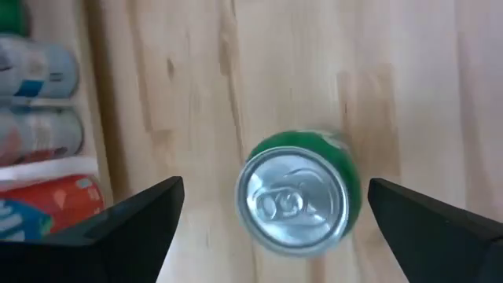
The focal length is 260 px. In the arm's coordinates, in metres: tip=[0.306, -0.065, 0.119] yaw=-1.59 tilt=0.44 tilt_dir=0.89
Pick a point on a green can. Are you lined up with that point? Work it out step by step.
Green can: pixel (299, 196)
Where the gripper would land: (283, 183)
Error right in the image ≈ 0.007 m
Error up in the image ≈ -0.005 m
Image right, in the arm's axes = (cos(yaw), sin(yaw)) = (cos(-1.59), sin(-1.59)) = (-0.019, -1.000)
Image up, in the arm's axes = (-sin(yaw), cos(yaw)) = (1.000, -0.019)
Move = error right × image right + error up × image up = 0.007 × (-0.019, -1.000) + (-0.005) × (1.000, -0.019) = (-0.005, -0.007) m
Goal = tip + move = (0.306, -0.065) + (-0.005, -0.007) = (0.301, -0.072) m
Distance to move = √((-0.005)² + (-0.007)²) = 0.009 m
Lined up (within 0.02 m)? 0.009 < 0.02, so yes
